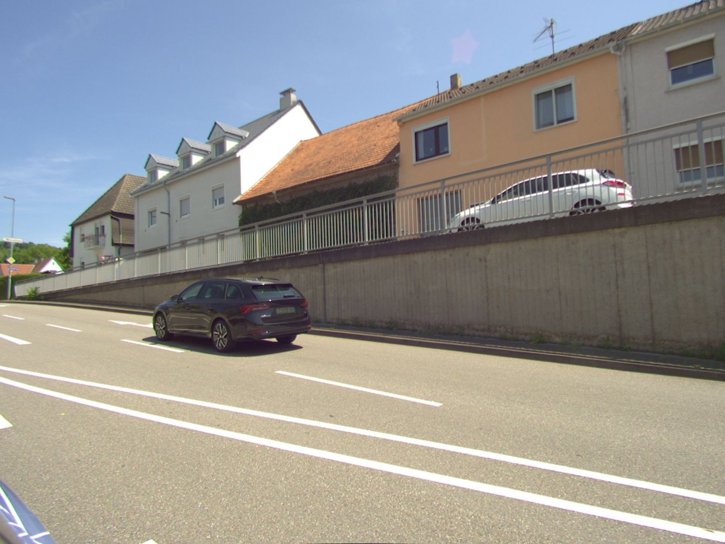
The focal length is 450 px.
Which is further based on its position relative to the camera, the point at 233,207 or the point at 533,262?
the point at 233,207

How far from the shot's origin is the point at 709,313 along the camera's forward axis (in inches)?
285

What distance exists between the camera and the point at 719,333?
281 inches

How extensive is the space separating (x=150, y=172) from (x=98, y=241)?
9773 mm

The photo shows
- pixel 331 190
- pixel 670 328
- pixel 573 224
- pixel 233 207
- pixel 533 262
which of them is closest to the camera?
pixel 670 328

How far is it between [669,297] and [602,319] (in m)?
1.12

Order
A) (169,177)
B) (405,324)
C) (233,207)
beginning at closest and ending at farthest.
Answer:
(405,324), (233,207), (169,177)

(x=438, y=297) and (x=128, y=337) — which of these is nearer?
(x=438, y=297)

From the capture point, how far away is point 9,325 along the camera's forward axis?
49.5 ft

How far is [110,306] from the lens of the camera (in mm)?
23074

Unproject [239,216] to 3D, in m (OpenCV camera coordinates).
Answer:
(-7.38, -3.26, 27.06)

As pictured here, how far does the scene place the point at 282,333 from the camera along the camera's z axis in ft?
25.7

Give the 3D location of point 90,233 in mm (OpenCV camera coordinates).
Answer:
(-24348, -3347, 40505)

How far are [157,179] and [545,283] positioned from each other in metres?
32.0

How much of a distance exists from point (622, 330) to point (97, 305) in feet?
80.3

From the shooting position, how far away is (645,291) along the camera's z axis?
779 cm

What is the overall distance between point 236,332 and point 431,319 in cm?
449

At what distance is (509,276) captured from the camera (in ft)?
30.9

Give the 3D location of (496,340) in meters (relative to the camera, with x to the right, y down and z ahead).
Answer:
(2.78, 1.38, 9.35)

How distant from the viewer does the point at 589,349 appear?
8.13 meters

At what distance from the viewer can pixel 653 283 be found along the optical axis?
25.3ft

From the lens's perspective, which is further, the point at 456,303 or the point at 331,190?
the point at 331,190

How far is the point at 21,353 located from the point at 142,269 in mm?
12264
